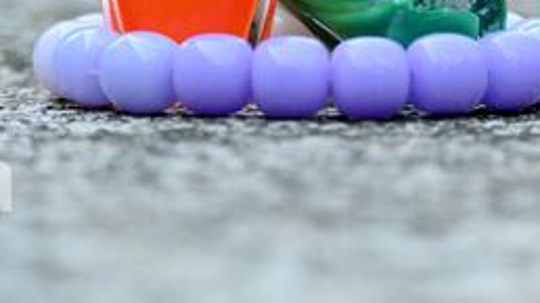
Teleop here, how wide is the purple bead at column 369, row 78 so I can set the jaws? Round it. 1 centimeter
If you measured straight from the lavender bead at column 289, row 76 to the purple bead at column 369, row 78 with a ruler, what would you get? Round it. 1 centimeter
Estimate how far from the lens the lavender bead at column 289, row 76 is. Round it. 35 centimeters
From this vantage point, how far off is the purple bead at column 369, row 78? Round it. 35 centimeters
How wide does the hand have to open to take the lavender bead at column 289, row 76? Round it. 1 centimeter
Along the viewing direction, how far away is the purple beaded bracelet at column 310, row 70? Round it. 35 centimeters
